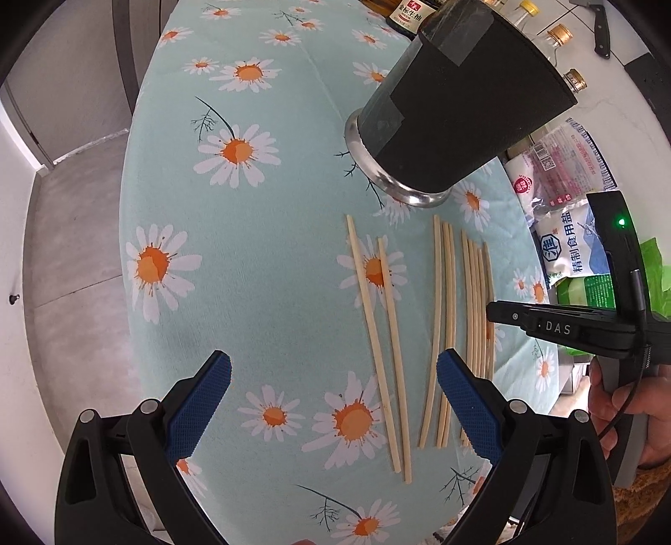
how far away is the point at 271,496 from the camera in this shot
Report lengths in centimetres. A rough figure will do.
12 centimetres.
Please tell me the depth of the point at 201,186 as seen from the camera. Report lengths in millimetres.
150 millimetres.
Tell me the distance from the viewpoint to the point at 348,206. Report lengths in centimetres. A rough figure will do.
19 centimetres.
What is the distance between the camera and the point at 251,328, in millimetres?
143 millimetres.
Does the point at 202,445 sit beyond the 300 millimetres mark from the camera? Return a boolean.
False
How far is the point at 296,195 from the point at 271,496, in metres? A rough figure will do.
0.21 metres.
